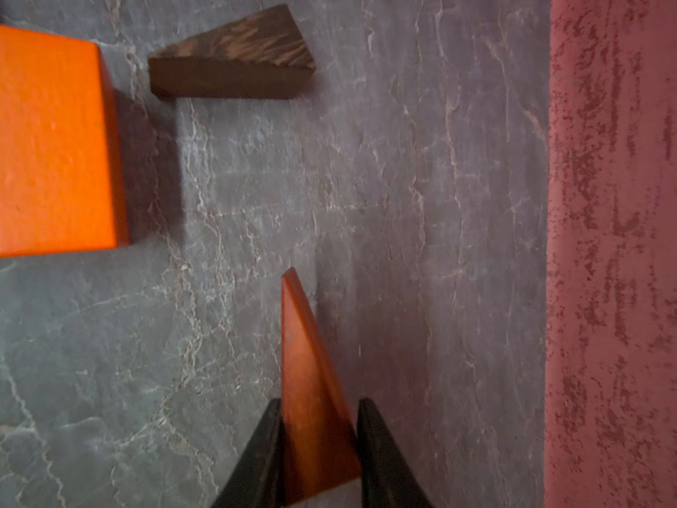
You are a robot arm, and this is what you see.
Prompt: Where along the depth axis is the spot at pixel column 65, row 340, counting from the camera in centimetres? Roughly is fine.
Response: Somewhere near 10 cm.

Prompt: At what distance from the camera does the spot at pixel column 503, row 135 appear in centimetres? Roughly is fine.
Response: 24 cm, roughly.

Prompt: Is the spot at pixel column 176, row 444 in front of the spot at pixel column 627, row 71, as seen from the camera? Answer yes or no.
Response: yes

